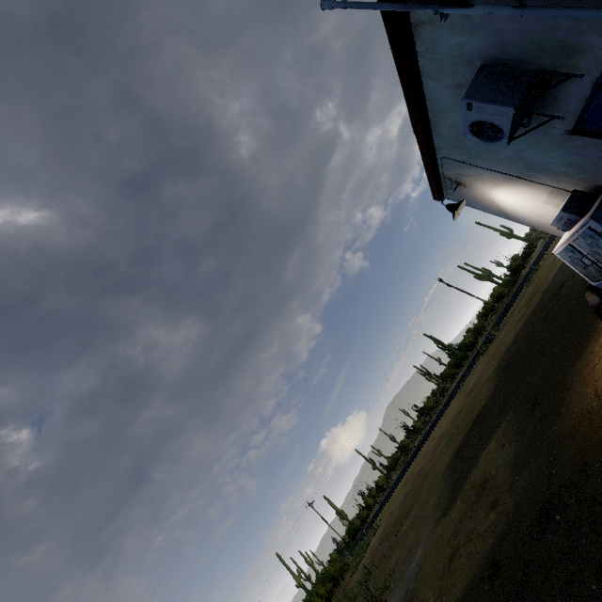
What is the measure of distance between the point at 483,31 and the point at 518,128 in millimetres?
1241

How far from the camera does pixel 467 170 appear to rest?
5645 millimetres

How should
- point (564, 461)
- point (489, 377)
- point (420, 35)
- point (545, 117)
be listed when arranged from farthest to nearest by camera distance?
1. point (489, 377)
2. point (564, 461)
3. point (545, 117)
4. point (420, 35)

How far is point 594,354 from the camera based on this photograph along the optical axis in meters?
6.10

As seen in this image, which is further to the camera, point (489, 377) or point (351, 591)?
point (351, 591)

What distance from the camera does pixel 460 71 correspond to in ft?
11.5

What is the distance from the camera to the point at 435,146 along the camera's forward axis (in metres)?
5.36

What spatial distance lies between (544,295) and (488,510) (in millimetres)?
13060

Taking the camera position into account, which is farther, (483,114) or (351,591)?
(351,591)

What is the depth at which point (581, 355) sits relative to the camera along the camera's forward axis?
6.80 meters

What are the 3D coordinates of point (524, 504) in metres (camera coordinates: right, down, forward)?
(4.09, 3.73, 5.52)

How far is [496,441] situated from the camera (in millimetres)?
9195

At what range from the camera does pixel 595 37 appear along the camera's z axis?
8.11 ft

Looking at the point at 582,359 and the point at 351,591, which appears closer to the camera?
the point at 582,359

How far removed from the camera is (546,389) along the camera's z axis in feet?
25.4

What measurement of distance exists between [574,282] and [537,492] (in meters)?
9.76

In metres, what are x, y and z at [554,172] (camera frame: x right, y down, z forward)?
(3.72, -1.88, 4.41)

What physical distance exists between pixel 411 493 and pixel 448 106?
2277 centimetres

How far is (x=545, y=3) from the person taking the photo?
242 centimetres

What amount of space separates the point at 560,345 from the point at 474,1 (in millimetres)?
9476

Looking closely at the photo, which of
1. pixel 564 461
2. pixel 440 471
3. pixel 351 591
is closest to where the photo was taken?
pixel 564 461

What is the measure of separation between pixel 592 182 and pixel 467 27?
292 centimetres

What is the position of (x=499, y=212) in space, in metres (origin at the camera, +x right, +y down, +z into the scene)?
(4.42, -1.97, 6.69)
